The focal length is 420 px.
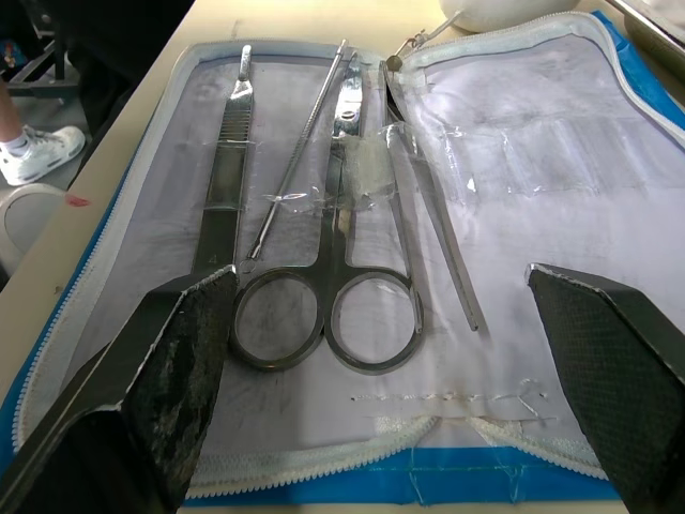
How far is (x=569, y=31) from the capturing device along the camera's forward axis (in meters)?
0.155

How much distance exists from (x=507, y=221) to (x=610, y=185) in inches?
1.26

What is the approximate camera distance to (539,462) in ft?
0.249

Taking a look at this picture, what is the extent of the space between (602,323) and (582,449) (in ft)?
0.078

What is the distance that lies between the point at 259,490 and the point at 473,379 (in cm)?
4.5

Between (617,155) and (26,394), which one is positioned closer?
(26,394)

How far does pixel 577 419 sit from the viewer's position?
0.247 feet

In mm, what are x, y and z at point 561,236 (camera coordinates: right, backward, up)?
(55, -105, 5)

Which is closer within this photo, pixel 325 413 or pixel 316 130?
pixel 325 413

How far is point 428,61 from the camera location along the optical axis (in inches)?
6.14

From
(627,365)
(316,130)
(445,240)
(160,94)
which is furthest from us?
(160,94)

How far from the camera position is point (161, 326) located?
6.4 cm

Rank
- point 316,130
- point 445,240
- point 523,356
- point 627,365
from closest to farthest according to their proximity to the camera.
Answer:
1. point 627,365
2. point 523,356
3. point 445,240
4. point 316,130

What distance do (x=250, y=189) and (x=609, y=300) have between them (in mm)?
90

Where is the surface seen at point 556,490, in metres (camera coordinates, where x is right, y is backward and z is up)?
(0.038, -0.073, -0.042)

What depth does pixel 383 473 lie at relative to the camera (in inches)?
2.96

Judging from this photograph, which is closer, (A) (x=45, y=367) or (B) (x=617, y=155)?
(A) (x=45, y=367)

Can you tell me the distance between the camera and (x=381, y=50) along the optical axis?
0.575 feet

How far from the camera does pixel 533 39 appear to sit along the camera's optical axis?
15.6cm

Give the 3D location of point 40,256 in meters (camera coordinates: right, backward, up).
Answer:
(-0.079, -0.109, -0.001)

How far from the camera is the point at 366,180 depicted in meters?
0.120

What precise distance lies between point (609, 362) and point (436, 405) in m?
0.031

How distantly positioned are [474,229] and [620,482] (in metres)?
0.061
